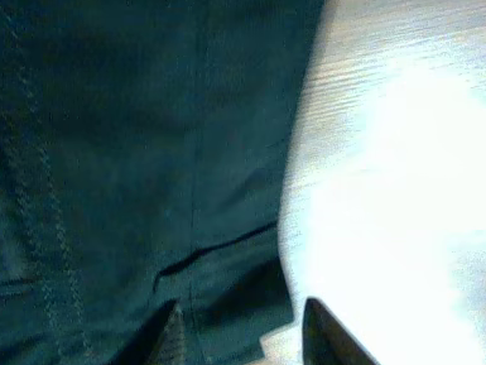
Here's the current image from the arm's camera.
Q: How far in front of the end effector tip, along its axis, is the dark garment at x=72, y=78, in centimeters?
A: 6.4 centimetres
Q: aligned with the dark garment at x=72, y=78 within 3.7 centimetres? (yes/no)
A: no
